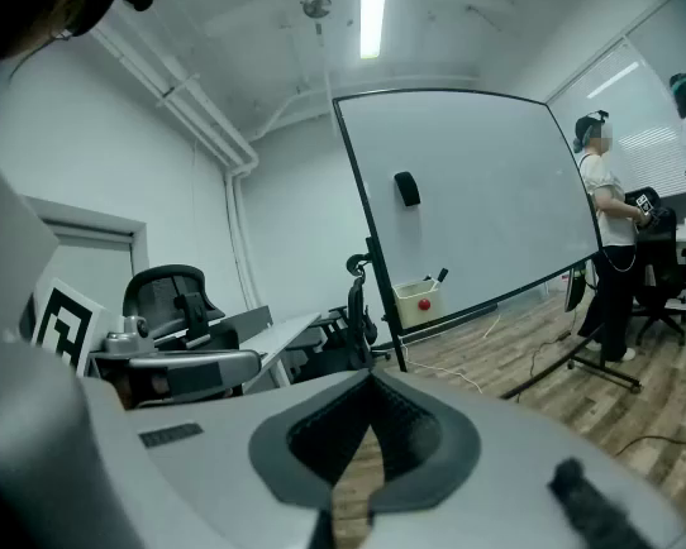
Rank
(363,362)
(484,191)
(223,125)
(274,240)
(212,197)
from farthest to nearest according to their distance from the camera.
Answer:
(274,240), (212,197), (223,125), (363,362), (484,191)

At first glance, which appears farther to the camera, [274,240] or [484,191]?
[274,240]

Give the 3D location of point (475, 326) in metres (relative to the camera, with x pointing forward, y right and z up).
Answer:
(2.068, 1.692, -0.690)

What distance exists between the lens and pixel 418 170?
56.6 centimetres

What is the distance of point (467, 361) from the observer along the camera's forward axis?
1.48m

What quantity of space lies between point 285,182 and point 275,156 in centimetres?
48.2

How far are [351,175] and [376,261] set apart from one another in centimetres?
218.0

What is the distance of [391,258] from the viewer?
0.58m

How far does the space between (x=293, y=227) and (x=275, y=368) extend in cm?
166.9

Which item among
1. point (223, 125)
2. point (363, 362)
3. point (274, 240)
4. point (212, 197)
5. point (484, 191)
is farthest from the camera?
point (274, 240)

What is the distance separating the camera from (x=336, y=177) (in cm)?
237.1

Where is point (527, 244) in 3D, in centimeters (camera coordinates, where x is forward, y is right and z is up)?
(52.4, 68.9, 11.7)

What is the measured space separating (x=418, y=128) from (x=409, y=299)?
616mm

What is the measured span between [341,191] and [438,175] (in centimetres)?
198.0

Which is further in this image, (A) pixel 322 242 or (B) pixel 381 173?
(A) pixel 322 242

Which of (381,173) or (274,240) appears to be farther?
(274,240)

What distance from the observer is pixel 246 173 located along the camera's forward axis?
2.38 metres

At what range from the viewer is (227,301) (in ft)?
6.10

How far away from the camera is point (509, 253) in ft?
1.75

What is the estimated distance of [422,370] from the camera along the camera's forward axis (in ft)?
5.38

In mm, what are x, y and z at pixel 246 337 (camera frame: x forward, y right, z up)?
(1716, -933, -589)

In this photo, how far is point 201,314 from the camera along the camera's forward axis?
1.626ft

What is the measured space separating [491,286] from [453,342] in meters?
1.76
